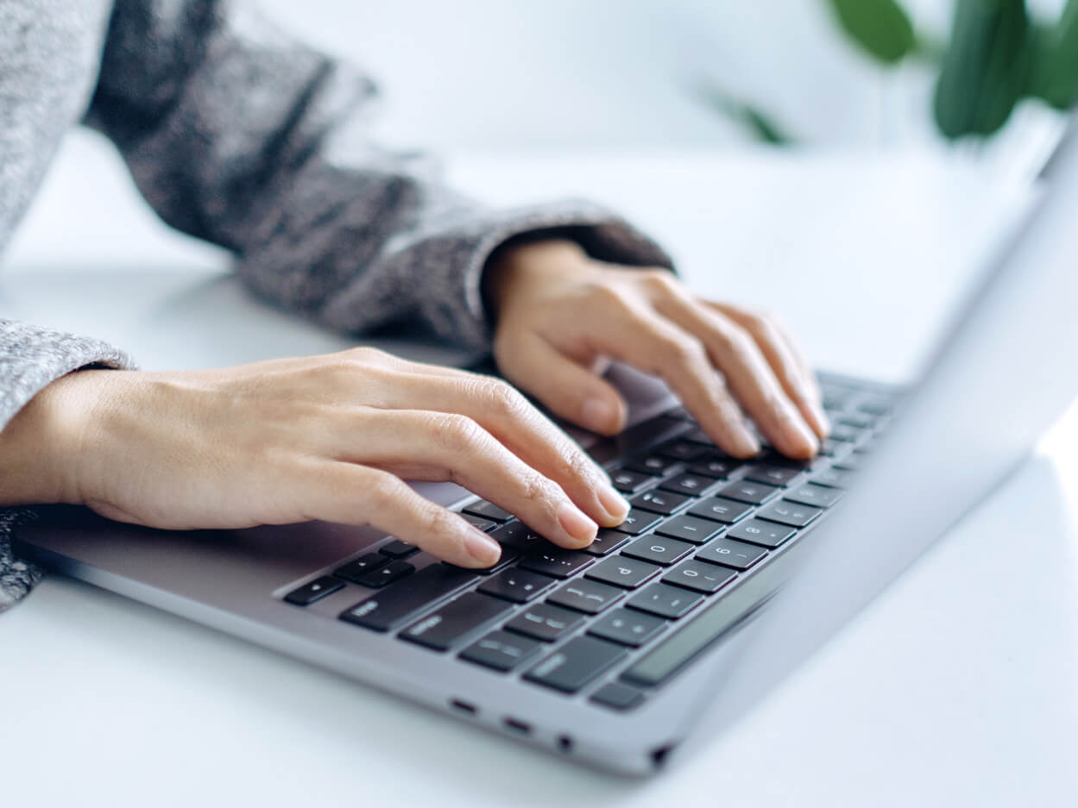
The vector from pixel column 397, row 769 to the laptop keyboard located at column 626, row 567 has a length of 11.3 cm.
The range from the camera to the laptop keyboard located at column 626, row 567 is 50.9 cm.
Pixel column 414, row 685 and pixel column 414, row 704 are 0.9 cm apart.
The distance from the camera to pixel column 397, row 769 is 42.7 cm.
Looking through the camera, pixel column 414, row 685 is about 44.3 cm away.
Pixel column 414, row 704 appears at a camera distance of 45.0 cm.
